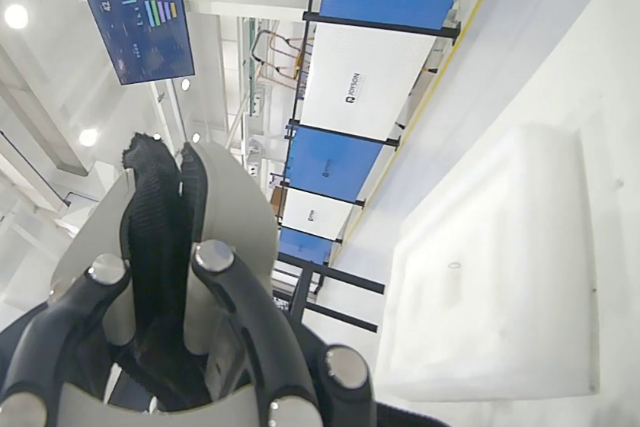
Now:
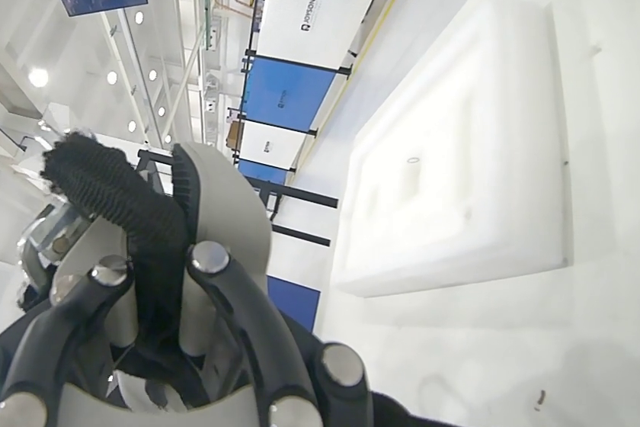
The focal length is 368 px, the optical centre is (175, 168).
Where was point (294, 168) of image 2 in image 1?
[340, 239]
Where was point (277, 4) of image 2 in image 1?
[321, 76]
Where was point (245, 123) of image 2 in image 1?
[288, 190]
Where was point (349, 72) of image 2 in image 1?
[397, 143]
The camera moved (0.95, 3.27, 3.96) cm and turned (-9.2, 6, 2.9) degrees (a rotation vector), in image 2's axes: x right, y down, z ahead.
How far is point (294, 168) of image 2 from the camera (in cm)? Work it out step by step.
Same point in image 1: (340, 239)
Lens distortion: small
Corrected for the turn = (340, 239) rotated by (9.2, -6, -2.9) degrees = (295, 170)
Shift in y = 170 − 168 = 2 px, too small to triangulate
Depth ≈ 518.0 cm
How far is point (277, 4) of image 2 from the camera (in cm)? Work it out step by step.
Same point in image 1: (321, 76)
Lens distortion: small
Corrected for the turn = (321, 76) rotated by (9.2, -6, -2.9) degrees = (278, 8)
Shift in y = 8 − 4 = 4 px, too small to triangulate
Depth ≈ 334.9 cm
